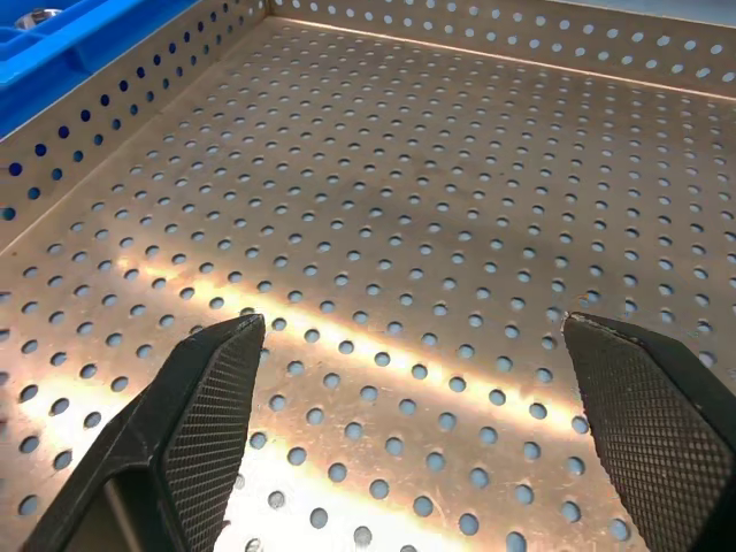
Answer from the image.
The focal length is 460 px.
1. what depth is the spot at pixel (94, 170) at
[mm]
The depth is 272 mm.
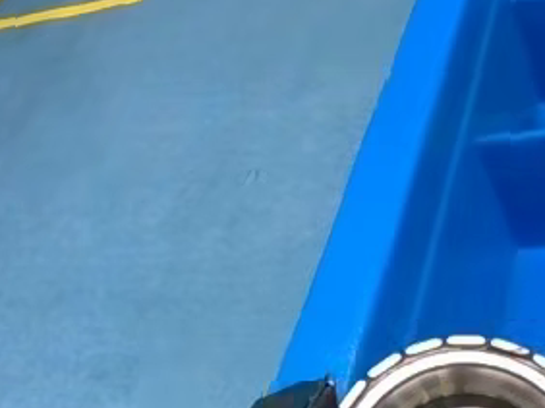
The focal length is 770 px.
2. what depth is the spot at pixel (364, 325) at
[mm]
The depth is 112 mm.
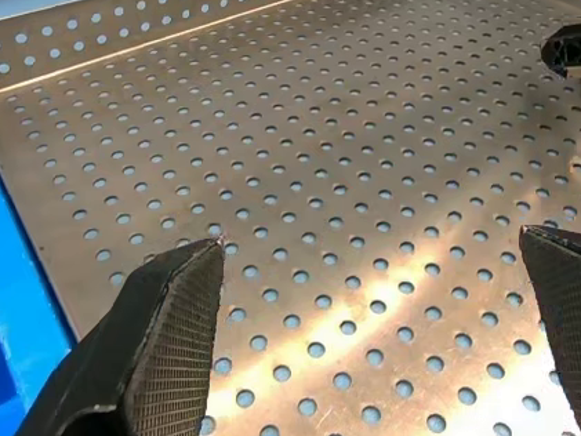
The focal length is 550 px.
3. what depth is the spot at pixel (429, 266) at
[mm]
The depth is 233 mm.
